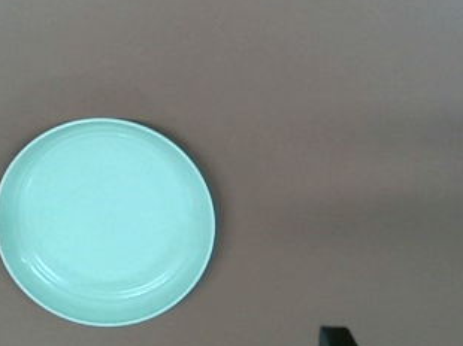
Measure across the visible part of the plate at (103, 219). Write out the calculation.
True size ≈ 19.7 cm
Opposite edges: (104, 118), (104, 325)
Size in the image = 325 − 118 = 207 px
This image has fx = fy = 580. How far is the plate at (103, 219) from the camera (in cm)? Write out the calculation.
Distance from the camera = focal length × true size ÷ size in the image = 580 × 19.7 ÷ 207 = 55.2 cm
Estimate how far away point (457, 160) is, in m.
0.530
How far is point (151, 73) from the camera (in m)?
0.513
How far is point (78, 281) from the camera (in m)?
0.548
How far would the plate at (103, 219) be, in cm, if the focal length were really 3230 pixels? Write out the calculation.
Distance from the camera = focal length × true size ÷ size in the image = 3230 × 19.7 ÷ 207 = 307.4 cm
